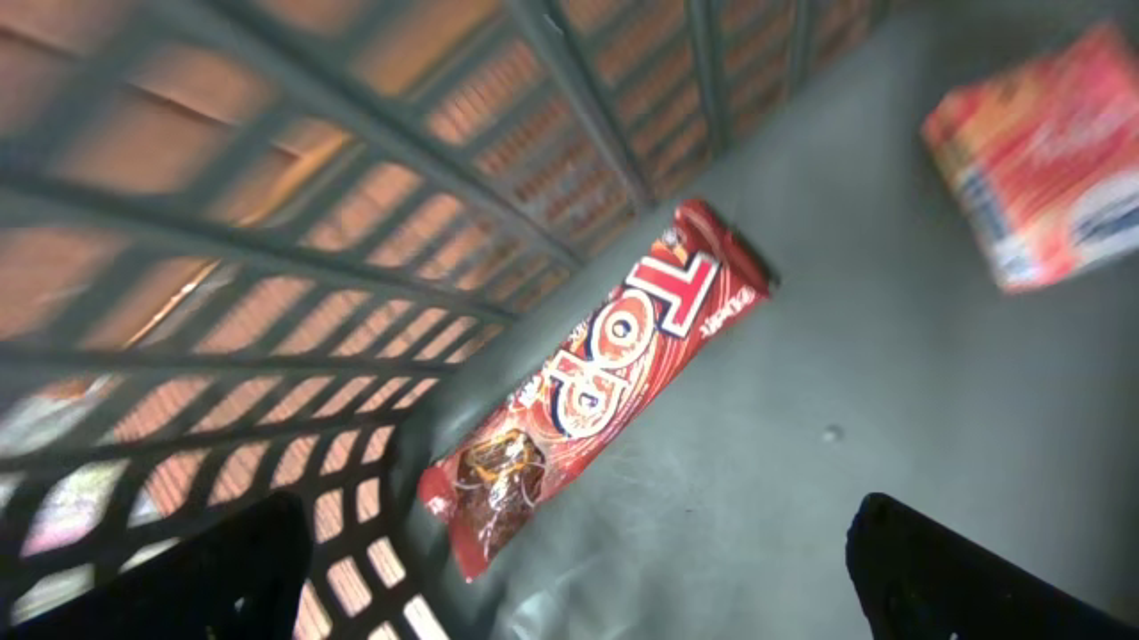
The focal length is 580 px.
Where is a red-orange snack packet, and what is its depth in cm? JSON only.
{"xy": [694, 285], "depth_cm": 22.4}
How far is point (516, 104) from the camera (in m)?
0.127
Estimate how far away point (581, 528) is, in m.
0.252
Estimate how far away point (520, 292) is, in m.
0.224
